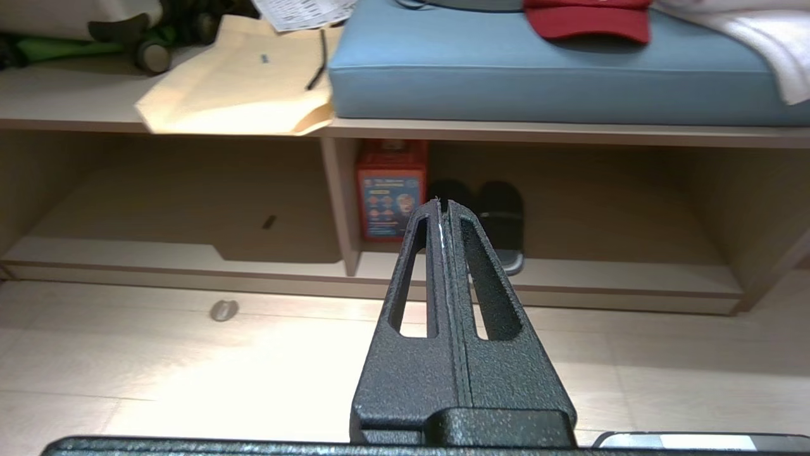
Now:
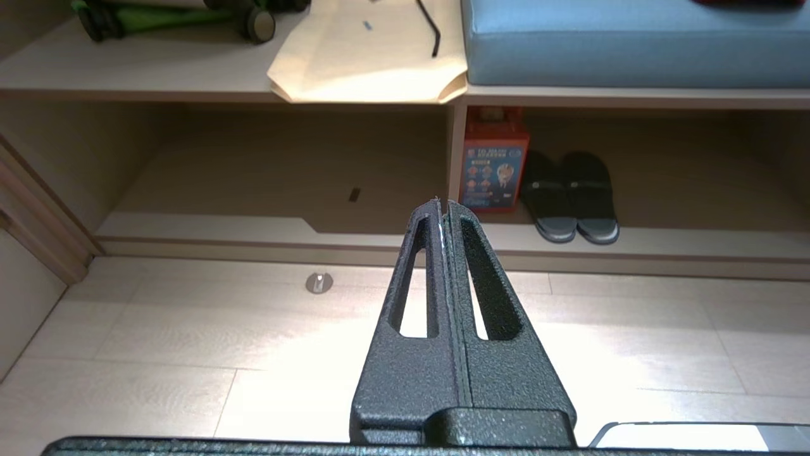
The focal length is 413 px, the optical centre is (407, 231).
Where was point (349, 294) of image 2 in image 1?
[251, 322]
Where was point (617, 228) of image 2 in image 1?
[522, 259]
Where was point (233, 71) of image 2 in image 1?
[116, 101]
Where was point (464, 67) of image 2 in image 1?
[324, 100]
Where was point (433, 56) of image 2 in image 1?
[307, 89]
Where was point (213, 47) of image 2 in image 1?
[107, 78]
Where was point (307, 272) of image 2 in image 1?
[213, 299]
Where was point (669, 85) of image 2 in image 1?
[530, 119]
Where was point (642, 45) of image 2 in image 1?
[493, 81]
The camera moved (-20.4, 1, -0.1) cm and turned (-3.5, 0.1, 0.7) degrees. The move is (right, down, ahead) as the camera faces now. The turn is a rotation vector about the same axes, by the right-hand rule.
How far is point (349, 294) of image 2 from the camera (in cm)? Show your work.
In image 1: (251, 322)
Lens distortion: small
Without the rotation = (251, 322) rotated by (3.5, -0.1, -0.7) degrees = (253, 298)
Disparity in x = 253 - 349 = -96 px
Pixels from centre = 253 - 407 = -154 px
Depth = (focal length * move right - pixels from centre * move ahead) / disparity = (413 * (-20.4) - (-154) * (-0.1)) / (-96) = (-8425.2 - 15.4) / (-96) = -8440.6 / (-96) = 87.9 cm
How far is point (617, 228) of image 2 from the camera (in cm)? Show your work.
In image 1: (522, 259)
Lens distortion: small
Without the rotation = (522, 259) rotated by (3.5, -0.1, -0.7) degrees = (521, 232)
Disparity in x = 521 - 617 = -96 px
Pixels from centre = 521 - 407 = 114 px
Depth = (focal length * move right - pixels from centre * move ahead) / disparity = (413 * (-20.4) - 114 * (-0.1)) / (-96) = (-8425.2 - (-11.4)) / (-96) = -8413.8 / (-96) = 87.6 cm
